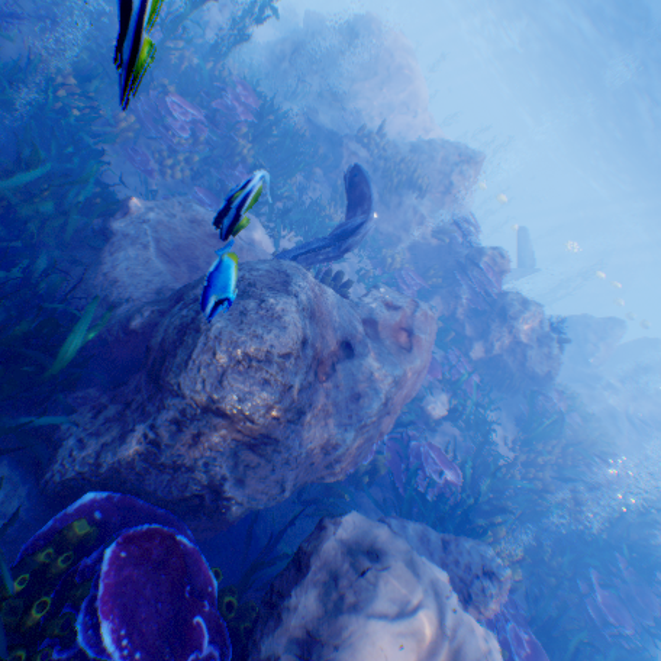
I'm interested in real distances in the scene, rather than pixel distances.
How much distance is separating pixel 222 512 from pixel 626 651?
10488 millimetres

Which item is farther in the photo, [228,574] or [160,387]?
[228,574]

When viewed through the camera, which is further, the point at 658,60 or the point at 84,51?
the point at 658,60

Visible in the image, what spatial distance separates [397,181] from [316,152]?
2.68 metres

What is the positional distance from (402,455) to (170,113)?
8.46 metres

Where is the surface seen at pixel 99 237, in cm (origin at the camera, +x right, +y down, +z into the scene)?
(-339, -139, 654)

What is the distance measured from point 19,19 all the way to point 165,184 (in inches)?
145

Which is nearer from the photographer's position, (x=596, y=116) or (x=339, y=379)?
(x=339, y=379)

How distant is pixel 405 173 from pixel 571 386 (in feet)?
41.7

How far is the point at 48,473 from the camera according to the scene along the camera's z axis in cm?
409

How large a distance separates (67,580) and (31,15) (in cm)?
921

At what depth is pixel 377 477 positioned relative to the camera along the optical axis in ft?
26.8

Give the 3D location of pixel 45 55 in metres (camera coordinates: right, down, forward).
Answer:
(-4.87, -4.70, 7.31)

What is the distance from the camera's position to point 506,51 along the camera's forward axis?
40009mm

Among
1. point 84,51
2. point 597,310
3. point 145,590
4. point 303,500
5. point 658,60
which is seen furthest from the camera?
point 597,310

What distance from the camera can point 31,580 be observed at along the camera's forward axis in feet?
11.3

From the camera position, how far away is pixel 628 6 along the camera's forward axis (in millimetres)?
18401

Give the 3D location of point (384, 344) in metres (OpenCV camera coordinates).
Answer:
(0.81, 0.17, 7.14)

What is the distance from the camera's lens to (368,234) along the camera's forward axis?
792cm

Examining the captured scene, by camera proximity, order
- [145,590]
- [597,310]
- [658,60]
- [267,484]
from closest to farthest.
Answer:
[145,590] < [267,484] < [658,60] < [597,310]

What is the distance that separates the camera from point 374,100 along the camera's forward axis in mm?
20758

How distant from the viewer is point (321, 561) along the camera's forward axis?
12.3ft

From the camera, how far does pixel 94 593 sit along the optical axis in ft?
10.7
